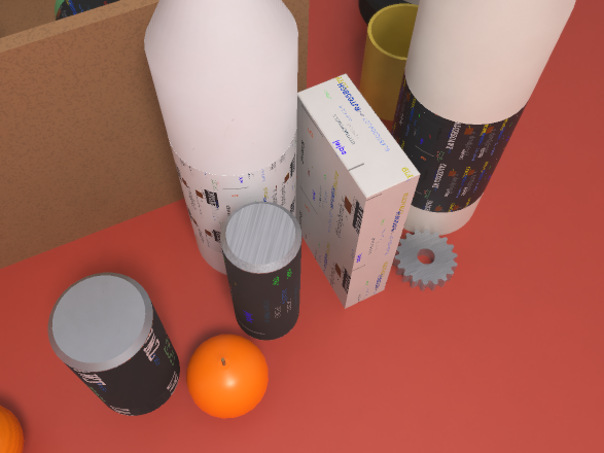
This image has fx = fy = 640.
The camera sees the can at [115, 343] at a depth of 15.1 inches.
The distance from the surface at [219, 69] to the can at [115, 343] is 7.0 inches.
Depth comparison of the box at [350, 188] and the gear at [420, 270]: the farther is the gear.
